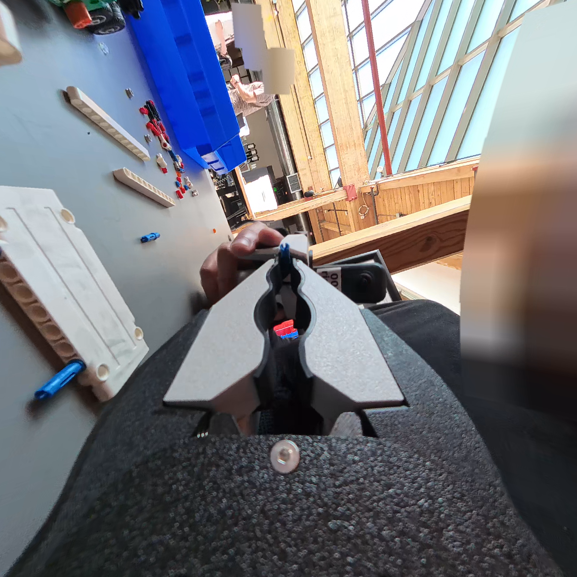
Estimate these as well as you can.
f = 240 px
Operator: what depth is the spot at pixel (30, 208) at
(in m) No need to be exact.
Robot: Around 0.1 metres.
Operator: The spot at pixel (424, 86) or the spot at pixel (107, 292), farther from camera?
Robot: The spot at pixel (424, 86).
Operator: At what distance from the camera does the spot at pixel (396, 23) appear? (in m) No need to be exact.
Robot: Around 5.0 metres.
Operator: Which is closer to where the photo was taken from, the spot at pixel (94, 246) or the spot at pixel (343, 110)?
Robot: The spot at pixel (94, 246).
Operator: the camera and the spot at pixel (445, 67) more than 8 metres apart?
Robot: No.
